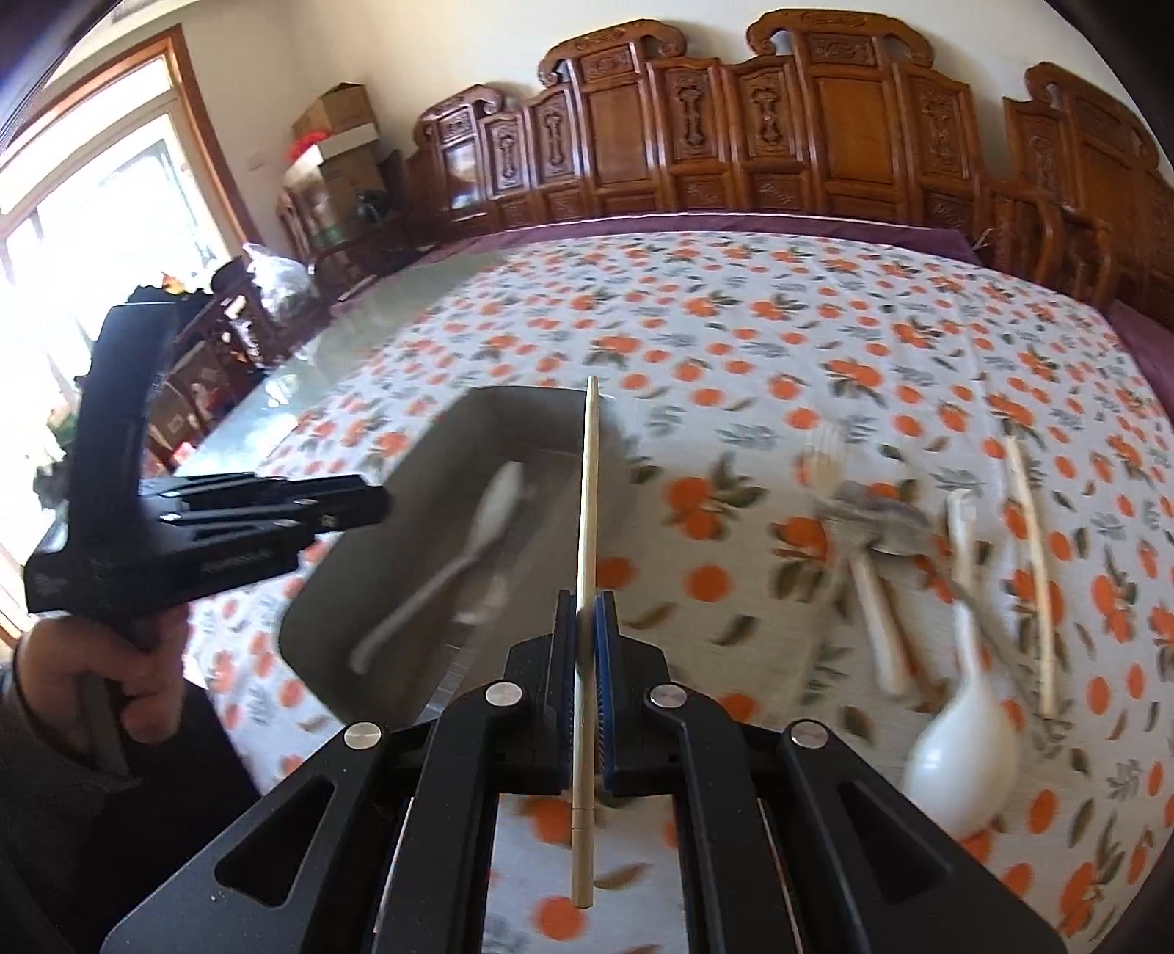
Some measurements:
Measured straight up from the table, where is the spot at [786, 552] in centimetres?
0.0
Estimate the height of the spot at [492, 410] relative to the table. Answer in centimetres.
3.8
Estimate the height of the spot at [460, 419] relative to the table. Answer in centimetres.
4.2
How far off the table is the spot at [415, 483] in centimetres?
3.6
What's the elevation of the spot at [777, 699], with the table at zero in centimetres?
0.0
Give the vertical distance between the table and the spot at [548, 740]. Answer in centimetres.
11.5
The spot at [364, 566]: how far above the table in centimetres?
2.8
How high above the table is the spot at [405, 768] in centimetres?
12.4
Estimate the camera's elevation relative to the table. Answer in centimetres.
19.3
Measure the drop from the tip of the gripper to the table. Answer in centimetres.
7.8
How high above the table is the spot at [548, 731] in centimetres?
11.5
